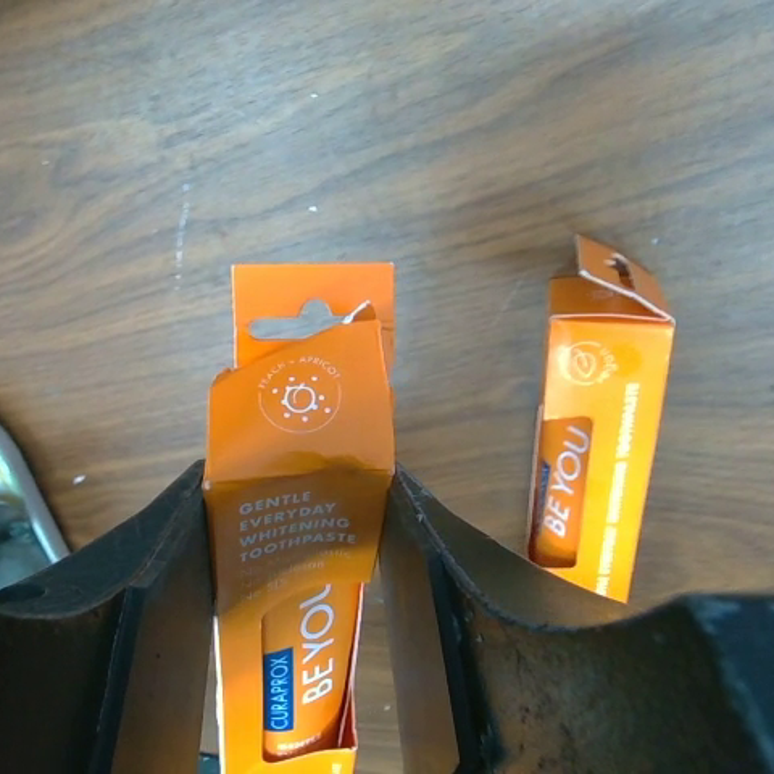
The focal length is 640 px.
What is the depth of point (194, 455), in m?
0.307
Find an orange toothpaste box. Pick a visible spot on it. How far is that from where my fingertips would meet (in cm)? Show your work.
Where the fingertips would meet: pixel (300, 473), depth ≈ 14.9 cm
Orange toothpaste box: pixel (610, 323), depth ≈ 17.3 cm
Ahead = object depth − fingertip depth = 17.3 − 14.9 = 2.4 cm
Right of the fingertips ≈ 8.5 cm
Down from the fingertips ≈ -3.8 cm
Total distance = √(ahead² + right² + down²) = √(2.4² + 8.5² + (-3.8)²) = 9.6 cm
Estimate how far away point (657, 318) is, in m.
0.170
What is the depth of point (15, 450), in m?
0.347
